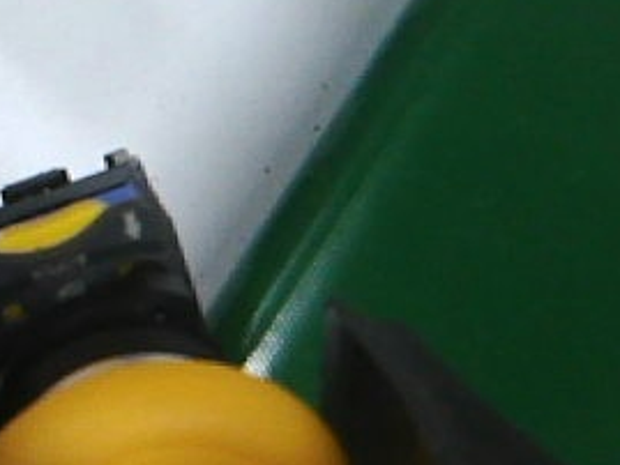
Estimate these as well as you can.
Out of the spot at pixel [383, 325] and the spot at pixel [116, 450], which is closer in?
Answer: The spot at pixel [116, 450]
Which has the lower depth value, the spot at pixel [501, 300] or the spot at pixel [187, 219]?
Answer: The spot at pixel [501, 300]
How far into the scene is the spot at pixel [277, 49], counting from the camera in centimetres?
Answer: 27.7 centimetres
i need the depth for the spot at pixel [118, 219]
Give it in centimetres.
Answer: 13.4 centimetres
